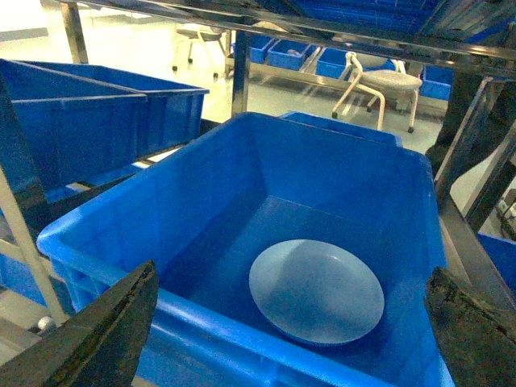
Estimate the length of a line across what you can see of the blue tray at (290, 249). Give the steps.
Physical span ≈ 35.5 cm
Endpoints: (40, 249), (442, 250)
Apparent span = √((442 − 40)² + (250 − 249)²) = 402 px
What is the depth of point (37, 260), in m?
0.461
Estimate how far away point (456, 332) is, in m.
0.086
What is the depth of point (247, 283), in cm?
46.7
